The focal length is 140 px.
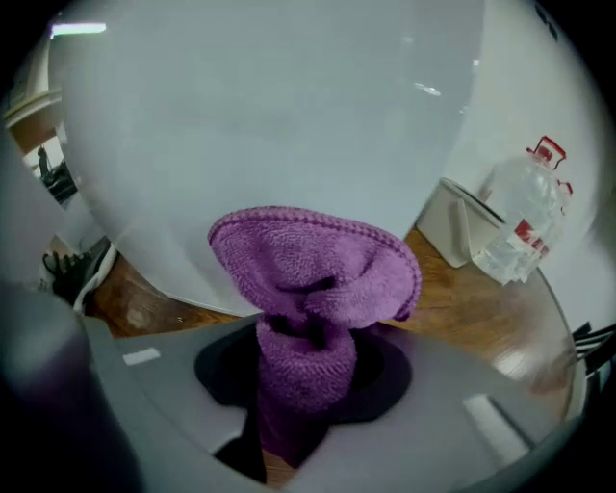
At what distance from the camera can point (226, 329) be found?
6.1 centimetres

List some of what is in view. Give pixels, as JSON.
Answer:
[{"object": "purple cloth", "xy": [313, 259]}]

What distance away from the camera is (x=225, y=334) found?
0.057 m

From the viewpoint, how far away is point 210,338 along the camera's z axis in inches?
2.06
